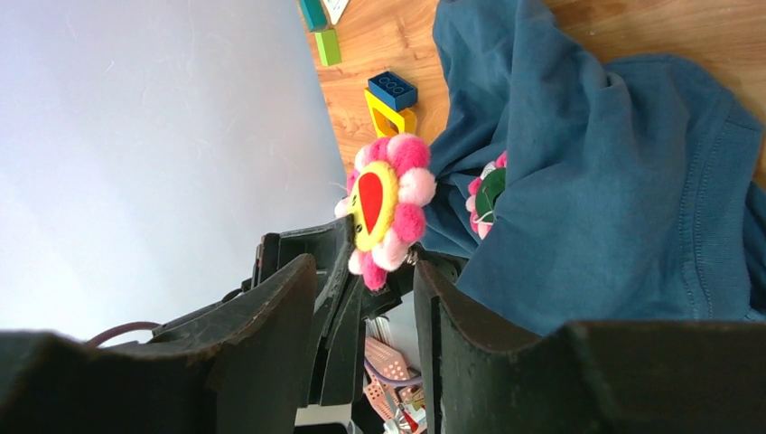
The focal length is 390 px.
### depth from camera for the yellow block at (403, 117)
I need it in inches.
~18.1 in

### How far sideways must you move the gripper to be aligned with the blue block at (392, 89)? I need it in inches.
right by 0.8 in

### Which direction and how far sideways to align the fingertips with the yellow block at (403, 117)? I need it in inches.
right by 1.3 in

### Need depth of the blue block at (392, 89) from the camera. I need it in inches.
~18.6 in

